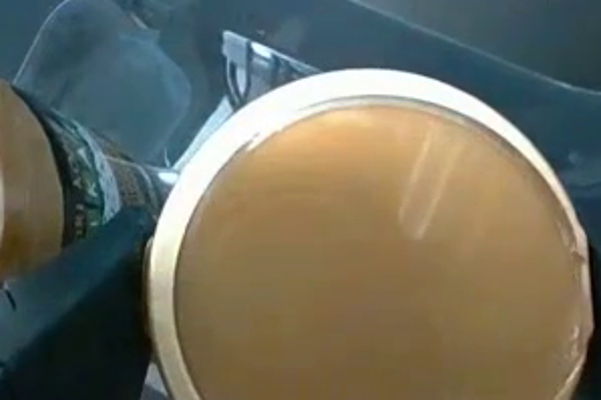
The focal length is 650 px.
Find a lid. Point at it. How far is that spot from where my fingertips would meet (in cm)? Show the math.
Where the fingertips would meet: pixel (347, 238), depth ≈ 11.0 cm
Lid: pixel (368, 270), depth ≈ 8.8 cm
Ahead = object depth - fingertip depth = 8.8 - 11.0 = -2.2 cm
Right of the fingertips ≈ 0.1 cm
Down from the fingertips ≈ 0.1 cm
Total distance = sqrt(ahead^2 + right^2 + down^2) = sqrt((-2.2)^2 + 0.1^2 + 0.1^2) = 2.2 cm
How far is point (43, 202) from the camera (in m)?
0.10
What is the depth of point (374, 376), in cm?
8.5
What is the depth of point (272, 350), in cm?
8.6
